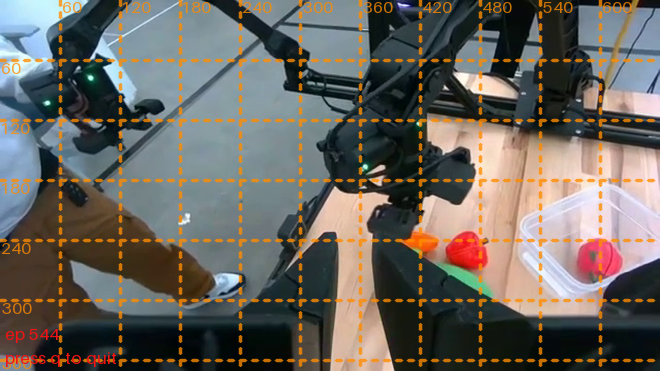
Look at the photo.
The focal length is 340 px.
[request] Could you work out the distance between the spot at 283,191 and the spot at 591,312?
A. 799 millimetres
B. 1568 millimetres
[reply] B.
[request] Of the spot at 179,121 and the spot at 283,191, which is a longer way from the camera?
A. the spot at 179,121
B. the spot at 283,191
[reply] A.
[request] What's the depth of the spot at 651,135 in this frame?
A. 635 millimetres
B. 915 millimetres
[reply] A.
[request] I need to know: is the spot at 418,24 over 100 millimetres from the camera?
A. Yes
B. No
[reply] A.
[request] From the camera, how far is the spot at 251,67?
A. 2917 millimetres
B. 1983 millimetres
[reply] A.
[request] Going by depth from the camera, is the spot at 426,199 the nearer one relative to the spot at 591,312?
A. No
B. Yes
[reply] A.
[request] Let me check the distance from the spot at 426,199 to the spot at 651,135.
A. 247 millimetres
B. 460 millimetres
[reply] B.
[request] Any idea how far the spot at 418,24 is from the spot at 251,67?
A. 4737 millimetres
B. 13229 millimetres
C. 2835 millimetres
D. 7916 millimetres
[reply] C.
